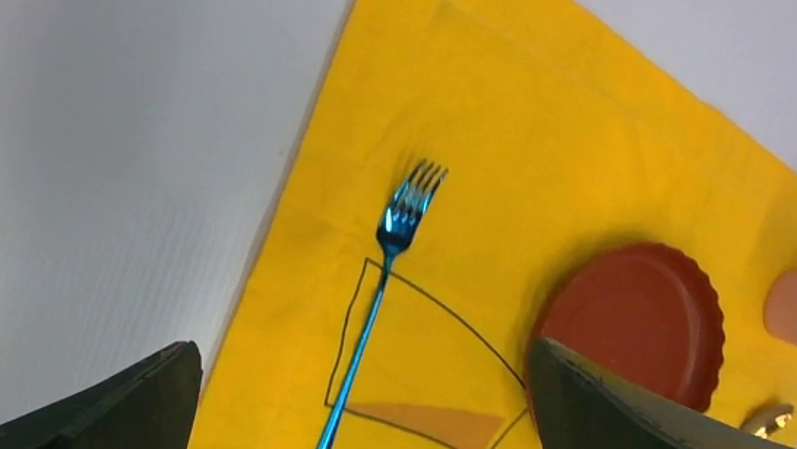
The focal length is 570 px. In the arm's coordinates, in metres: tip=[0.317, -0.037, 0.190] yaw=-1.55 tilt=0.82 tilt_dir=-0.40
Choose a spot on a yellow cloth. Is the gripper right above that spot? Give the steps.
Yellow cloth: pixel (576, 149)
Where the gripper would land: (236, 276)
Offset right in the image: about 0.223 m
Offset up in the image: about 0.071 m
Image right, in the arm's axes = (cos(yaw), sin(yaw)) = (cos(-1.55), sin(-1.55)) = (0.021, -1.000)
Image up, in the arm's axes = (-sin(yaw), cos(yaw)) = (1.000, 0.021)
Move = offset right * image right + offset up * image up = 0.223 * (0.021, -1.000) + 0.071 * (1.000, 0.021) = (0.076, -0.222) m
Target = tip + move = (0.317, -0.037) + (0.076, -0.222) = (0.393, -0.259) m
Length of the move = sqrt(0.076^2 + (-0.222)^2) = 0.235 m
Lined up (within 0.02 m)? 0.235 >= 0.02, so no
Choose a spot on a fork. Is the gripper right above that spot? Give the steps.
Fork: pixel (398, 225)
Where the gripper would land: (236, 276)
Offset right in the image: about 0.094 m
Offset up in the image: about 0.025 m
Image right, in the arm's axes = (cos(yaw), sin(yaw)) = (cos(-1.55), sin(-1.55)) = (0.021, -1.000)
Image up, in the arm's axes = (-sin(yaw), cos(yaw)) = (1.000, 0.021)
Move = offset right * image right + offset up * image up = 0.094 * (0.021, -1.000) + 0.025 * (1.000, 0.021) = (0.027, -0.093) m
Target = tip + move = (0.317, -0.037) + (0.027, -0.093) = (0.344, -0.130) m
Length of the move = sqrt(0.027^2 + (-0.093)^2) = 0.097 m
Lined up (within 0.02 m)? 0.097 >= 0.02, so no
